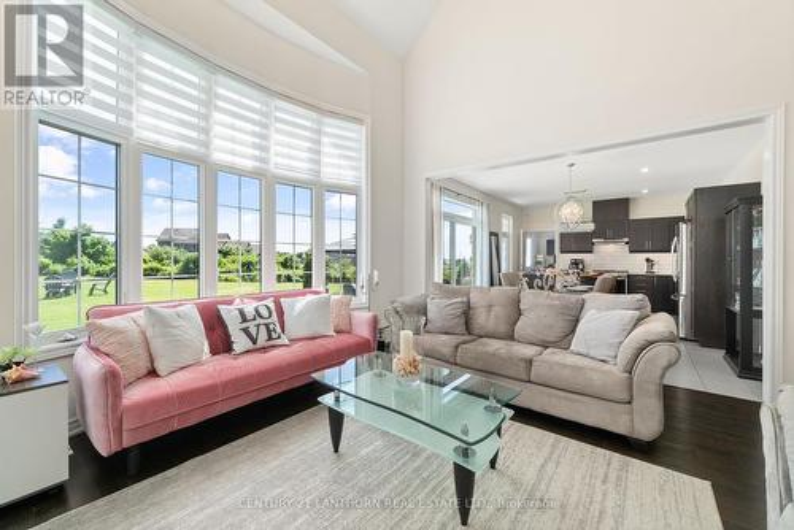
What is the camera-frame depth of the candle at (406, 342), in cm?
217.3
